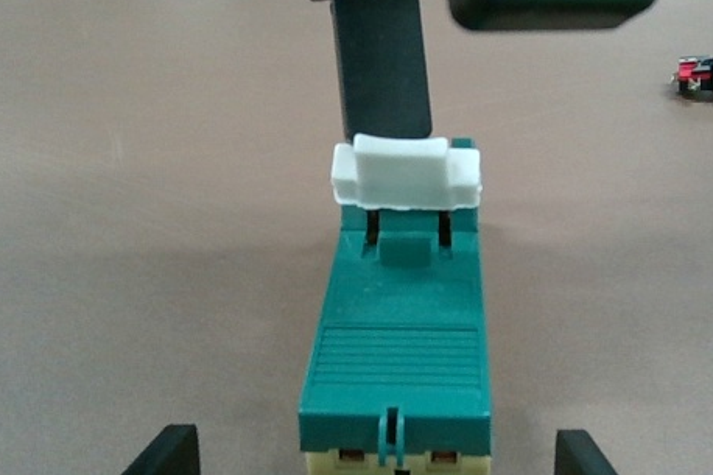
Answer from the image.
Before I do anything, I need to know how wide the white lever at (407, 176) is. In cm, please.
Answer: 2.1 centimetres
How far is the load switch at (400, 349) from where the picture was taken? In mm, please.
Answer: 146 millimetres
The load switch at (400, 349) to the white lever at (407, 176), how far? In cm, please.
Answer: 5.2 centimetres
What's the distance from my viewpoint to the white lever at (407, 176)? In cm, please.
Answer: 17.3 centimetres
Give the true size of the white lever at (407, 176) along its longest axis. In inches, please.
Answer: 1.7 inches
